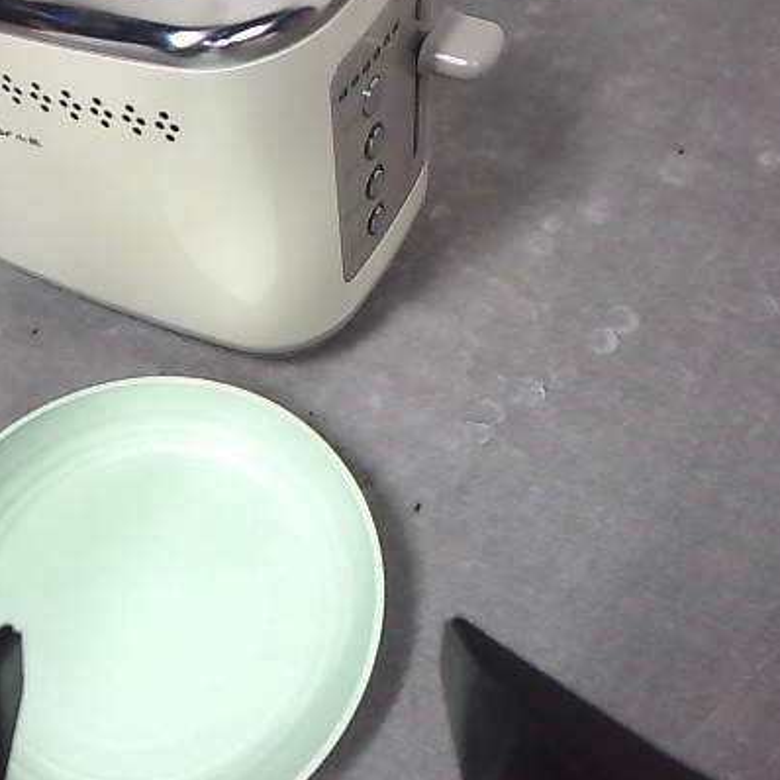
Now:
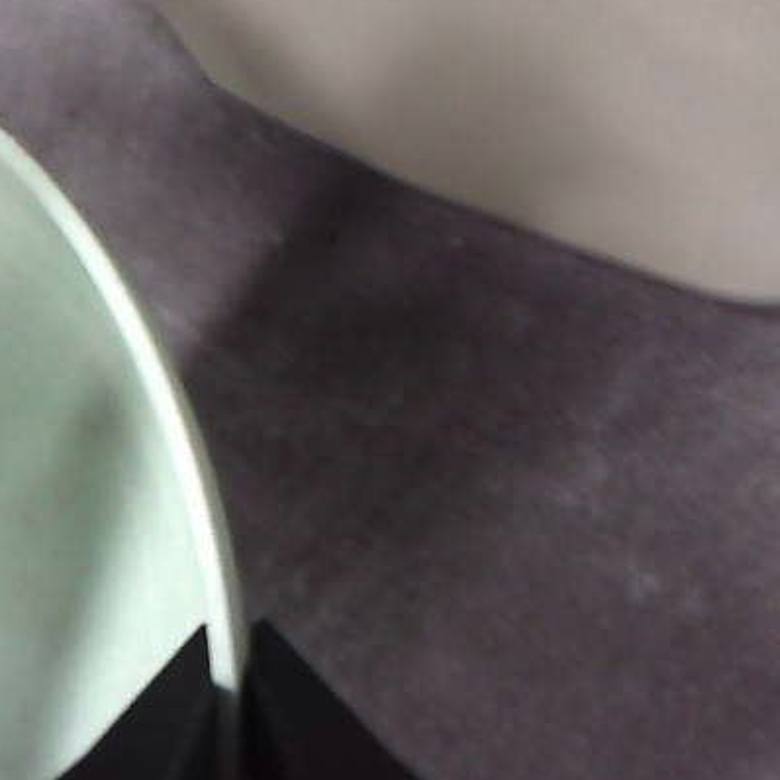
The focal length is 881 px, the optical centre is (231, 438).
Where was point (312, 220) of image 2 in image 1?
[19, 318]
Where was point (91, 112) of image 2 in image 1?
out of view
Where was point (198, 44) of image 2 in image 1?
out of view
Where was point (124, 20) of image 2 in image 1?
out of view
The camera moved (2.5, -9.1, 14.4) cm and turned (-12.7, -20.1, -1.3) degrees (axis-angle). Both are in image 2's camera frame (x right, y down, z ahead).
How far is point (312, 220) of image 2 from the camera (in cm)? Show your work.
In image 1: (19, 318)
Lens distortion: small
Corrected for the turn = (19, 318) rotated by (12.7, 20.1, 1.3) degrees = (336, 111)
Disparity in y = 111 − 220 = -109 px
Pixels from centre = 111 − 438 = -327 px
Depth = (focal length × move down − pixels from centre × move ahead) / disparity = (881 × (-9.1) − (-327) × 14.4) / (-109) = (-8017.1 − (-4708.8)) / (-109) = -3308.3 / (-109) = 30.4 cm
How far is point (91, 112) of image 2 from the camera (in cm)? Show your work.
In image 1: out of view, so can't triangulate
Depth ≈ 37.2 cm
